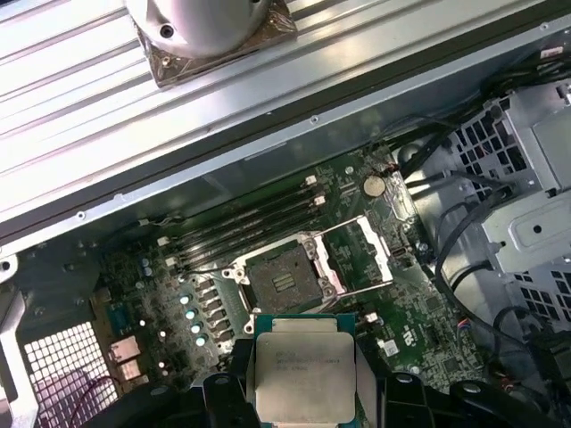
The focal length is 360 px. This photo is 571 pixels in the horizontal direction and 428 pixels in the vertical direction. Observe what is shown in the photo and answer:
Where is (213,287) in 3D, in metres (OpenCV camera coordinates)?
(-0.066, 0.066, 0.335)

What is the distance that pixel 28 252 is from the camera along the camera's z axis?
0.203m

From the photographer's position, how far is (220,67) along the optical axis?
375mm

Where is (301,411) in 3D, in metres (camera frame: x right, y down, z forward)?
(0.008, 0.083, 0.150)

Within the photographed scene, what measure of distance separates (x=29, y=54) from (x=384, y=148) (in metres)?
0.392

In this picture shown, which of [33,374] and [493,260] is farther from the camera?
[493,260]

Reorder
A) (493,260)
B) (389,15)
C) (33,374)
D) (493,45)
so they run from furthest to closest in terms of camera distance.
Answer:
1. (389,15)
2. (493,260)
3. (33,374)
4. (493,45)

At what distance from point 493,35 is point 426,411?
7.83 inches

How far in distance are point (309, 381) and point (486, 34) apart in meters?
0.204

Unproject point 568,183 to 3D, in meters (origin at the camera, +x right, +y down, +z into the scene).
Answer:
(0.208, -0.025, 0.255)

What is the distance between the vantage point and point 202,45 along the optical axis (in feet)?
1.146

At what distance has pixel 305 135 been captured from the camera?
199 millimetres

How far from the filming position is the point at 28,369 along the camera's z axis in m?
0.213

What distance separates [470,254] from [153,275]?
30.9 cm

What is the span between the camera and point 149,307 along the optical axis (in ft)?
1.098

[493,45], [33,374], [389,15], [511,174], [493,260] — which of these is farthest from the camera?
[389,15]

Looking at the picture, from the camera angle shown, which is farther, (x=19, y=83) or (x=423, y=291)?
(x=19, y=83)

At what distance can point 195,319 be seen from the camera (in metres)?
0.333

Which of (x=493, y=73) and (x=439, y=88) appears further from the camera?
(x=493, y=73)

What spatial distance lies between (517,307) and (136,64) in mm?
448

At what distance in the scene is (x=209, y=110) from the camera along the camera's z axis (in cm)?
37.2

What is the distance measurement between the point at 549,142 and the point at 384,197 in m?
0.132

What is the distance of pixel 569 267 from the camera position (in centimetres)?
26.1
